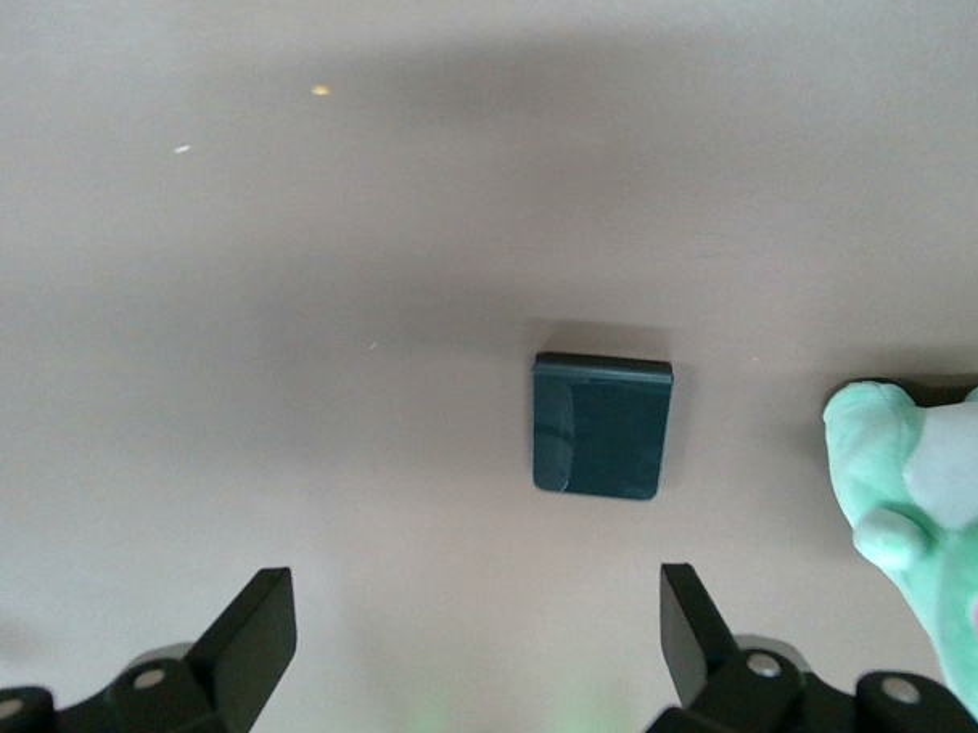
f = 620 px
The Euclidean distance from the gripper fingertips to the green plush toy is 7.5 inches.
